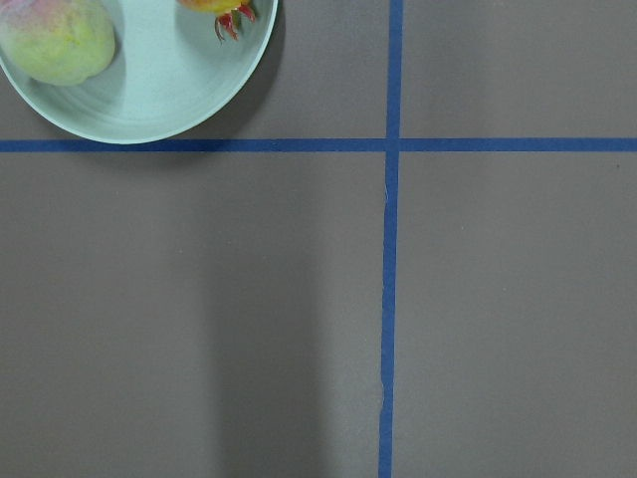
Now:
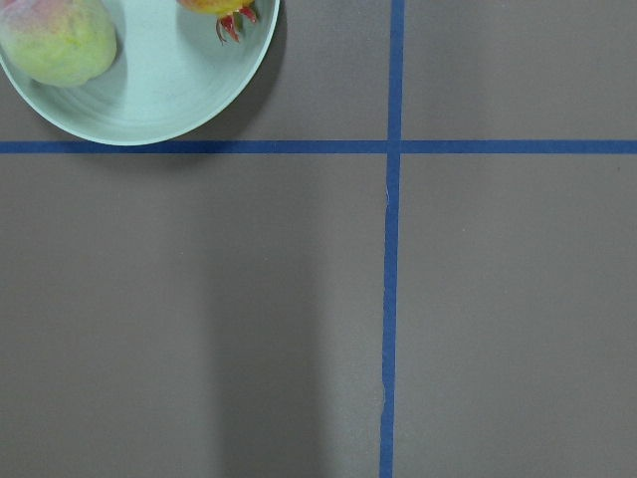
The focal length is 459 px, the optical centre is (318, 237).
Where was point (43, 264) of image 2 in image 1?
[42, 263]
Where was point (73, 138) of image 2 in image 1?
[71, 137]
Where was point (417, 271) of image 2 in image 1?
[416, 269]
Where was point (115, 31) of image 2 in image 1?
[114, 29]
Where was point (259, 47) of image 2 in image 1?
[257, 45]
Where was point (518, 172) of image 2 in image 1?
[517, 170]
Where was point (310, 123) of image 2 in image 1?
[308, 122]
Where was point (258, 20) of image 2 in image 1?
[256, 18]
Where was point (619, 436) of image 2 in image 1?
[618, 434]
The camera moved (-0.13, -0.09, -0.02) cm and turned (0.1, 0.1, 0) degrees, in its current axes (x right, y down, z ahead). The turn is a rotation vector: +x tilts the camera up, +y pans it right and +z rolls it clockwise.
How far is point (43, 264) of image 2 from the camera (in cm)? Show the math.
In image 1: (42, 263)
Lens distortion: small
Corrected for the turn = (42, 263) rotated by (-0.1, -0.1, 0) degrees = (41, 264)
Disparity in x = 41 - 43 = -2 px, too small to triangulate
Estimated depth ≈ 38.4 cm
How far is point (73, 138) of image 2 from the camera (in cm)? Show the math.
In image 1: (71, 137)
Lens distortion: small
Corrected for the turn = (71, 137) rotated by (-0.1, -0.1, 0) degrees = (70, 138)
Disparity in x = 70 - 73 = -3 px, too small to triangulate
Estimated depth ≈ 37.8 cm
